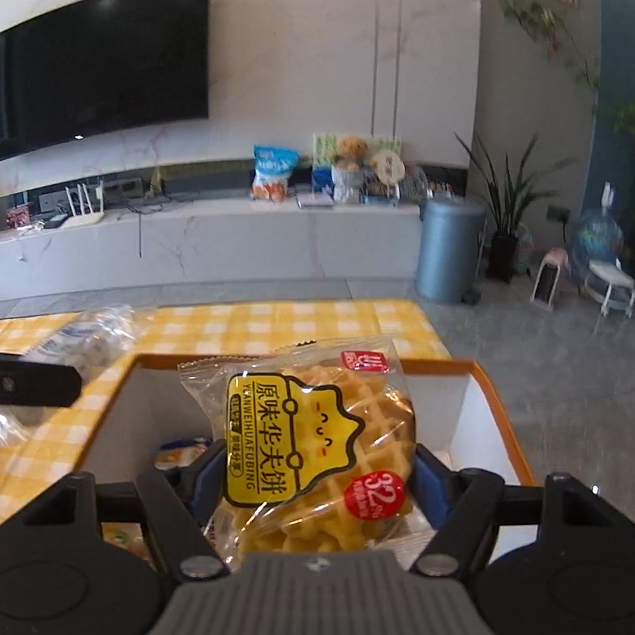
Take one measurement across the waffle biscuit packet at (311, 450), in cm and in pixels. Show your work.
Physical size ≈ 6.1 cm
Opposite edges: (226, 464), (415, 434)
Size in pixels = √((415 - 226)² + (464 - 434)²) = 191 px
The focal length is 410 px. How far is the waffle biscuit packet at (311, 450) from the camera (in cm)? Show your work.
Distance from the camera = focal length · physical size / size in pixels = 410 · 6.1 / 191 = 13.1 cm
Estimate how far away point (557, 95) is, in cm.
143.3
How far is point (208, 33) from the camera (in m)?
1.158
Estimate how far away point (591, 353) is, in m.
1.273
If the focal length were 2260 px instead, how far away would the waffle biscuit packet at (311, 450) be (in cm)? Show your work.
Distance from the camera = focal length · physical size / size in pixels = 2260 · 6.1 / 191 = 72.2 cm
